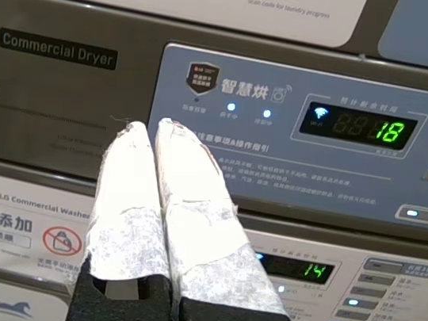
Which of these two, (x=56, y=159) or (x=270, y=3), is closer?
(x=270, y=3)

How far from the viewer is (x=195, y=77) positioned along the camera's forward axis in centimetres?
32.4

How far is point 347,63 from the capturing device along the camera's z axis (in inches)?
12.85

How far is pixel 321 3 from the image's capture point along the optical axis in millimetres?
304

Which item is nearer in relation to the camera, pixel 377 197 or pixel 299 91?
pixel 299 91

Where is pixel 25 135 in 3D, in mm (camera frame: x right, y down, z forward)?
(-133, -17, 347)

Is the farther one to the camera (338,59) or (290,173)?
(290,173)

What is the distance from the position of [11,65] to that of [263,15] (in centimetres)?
15.9

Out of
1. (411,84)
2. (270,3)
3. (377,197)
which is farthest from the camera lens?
(377,197)

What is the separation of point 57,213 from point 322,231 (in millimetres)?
201

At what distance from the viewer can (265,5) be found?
301 mm

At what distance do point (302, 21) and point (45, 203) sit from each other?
0.22 m

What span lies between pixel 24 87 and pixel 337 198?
230mm

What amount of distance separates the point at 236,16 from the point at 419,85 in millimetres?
121

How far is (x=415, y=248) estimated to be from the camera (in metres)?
0.42

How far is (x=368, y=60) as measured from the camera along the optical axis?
327mm

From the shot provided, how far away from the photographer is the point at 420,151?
0.37 metres

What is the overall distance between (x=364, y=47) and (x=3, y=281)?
1.119ft

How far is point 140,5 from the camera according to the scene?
0.30m

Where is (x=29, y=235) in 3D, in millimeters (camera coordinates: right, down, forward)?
(-150, 61, 401)

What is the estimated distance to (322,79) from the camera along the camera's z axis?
1.086ft

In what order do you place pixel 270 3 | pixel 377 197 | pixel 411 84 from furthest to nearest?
1. pixel 377 197
2. pixel 411 84
3. pixel 270 3

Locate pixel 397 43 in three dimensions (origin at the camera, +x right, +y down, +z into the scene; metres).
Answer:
(0.102, -0.067, 0.322)
